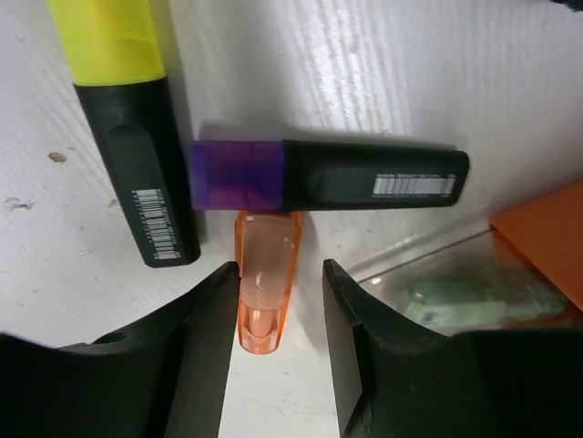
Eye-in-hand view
Imagine someone sliding the purple-capped highlighter at x=288, y=175 over to the yellow highlighter at x=107, y=36. Right or left, in the image?
a) left b) right
a) left
In the image, does the purple-capped highlighter at x=288, y=175 appear up or down from the yellow highlighter at x=107, y=36?
a) down b) up
a) down
